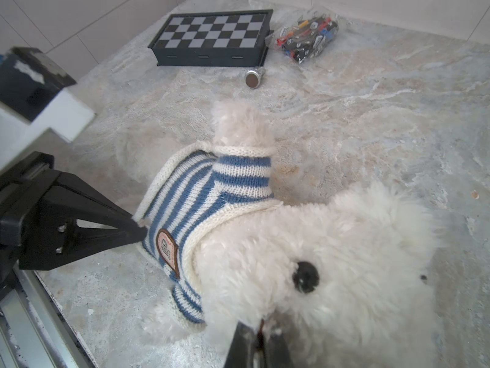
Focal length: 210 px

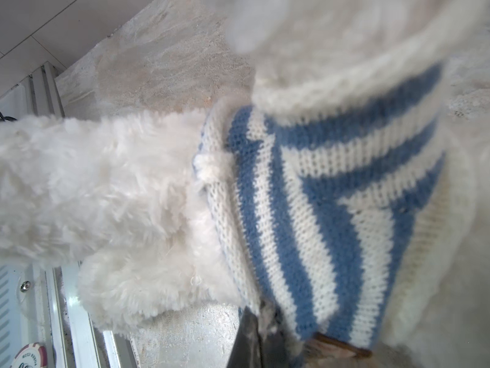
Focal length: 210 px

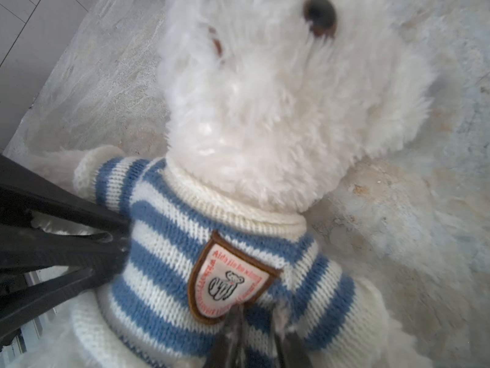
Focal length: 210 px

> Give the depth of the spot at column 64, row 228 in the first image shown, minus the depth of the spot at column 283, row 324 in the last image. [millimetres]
98
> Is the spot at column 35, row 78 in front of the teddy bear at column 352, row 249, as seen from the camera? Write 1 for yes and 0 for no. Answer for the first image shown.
0
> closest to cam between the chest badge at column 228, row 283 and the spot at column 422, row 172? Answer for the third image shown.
chest badge at column 228, row 283
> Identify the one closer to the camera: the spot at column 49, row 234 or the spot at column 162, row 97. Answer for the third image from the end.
spot at column 49, row 234
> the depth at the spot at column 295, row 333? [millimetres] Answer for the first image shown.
75
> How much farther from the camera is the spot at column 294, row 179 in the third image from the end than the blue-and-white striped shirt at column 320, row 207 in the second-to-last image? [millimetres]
231
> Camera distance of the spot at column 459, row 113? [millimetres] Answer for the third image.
122
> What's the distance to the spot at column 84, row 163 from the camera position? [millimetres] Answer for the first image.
384
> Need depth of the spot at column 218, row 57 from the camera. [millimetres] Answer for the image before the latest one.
294
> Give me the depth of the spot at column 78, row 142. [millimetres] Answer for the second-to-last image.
108
